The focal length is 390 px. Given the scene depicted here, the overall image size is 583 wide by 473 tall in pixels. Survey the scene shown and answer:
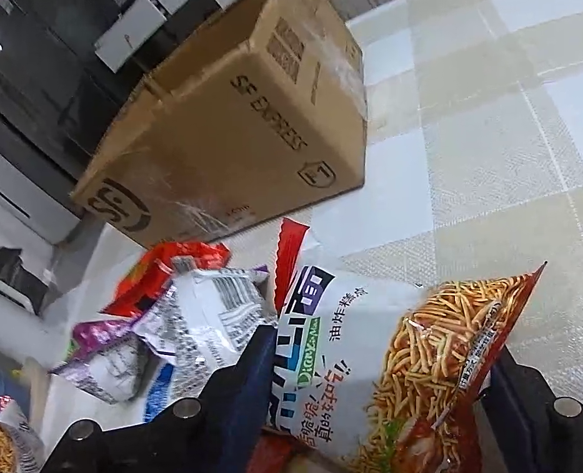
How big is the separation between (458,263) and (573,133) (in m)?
0.095

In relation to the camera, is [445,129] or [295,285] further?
[445,129]

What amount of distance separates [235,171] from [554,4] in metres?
0.287

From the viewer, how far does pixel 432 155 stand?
209 millimetres

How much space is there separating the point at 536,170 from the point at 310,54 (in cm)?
14.8

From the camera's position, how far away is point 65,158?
8.573 ft

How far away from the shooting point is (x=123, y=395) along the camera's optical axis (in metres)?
0.253

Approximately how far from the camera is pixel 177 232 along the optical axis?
11.91 inches

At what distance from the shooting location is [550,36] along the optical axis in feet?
0.660

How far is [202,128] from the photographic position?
20.9 centimetres

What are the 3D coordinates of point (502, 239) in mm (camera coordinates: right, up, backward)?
(93, -1, -151)

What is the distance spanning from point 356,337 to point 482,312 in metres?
0.034

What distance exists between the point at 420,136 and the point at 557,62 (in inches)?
4.27

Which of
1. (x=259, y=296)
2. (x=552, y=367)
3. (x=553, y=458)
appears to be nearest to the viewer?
(x=553, y=458)

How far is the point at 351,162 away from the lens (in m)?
0.222

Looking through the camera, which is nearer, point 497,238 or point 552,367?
point 552,367

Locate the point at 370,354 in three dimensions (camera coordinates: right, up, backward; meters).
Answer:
(0.020, -0.031, -0.095)

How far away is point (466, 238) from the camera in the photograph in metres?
0.165

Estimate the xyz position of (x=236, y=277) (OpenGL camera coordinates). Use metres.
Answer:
(-0.029, -0.021, -0.195)

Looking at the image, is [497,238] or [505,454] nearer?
[505,454]

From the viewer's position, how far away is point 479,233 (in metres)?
0.161

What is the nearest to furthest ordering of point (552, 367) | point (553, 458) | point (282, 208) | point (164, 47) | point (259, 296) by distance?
point (553, 458)
point (552, 367)
point (259, 296)
point (282, 208)
point (164, 47)

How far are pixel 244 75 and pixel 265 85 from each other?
1.2cm
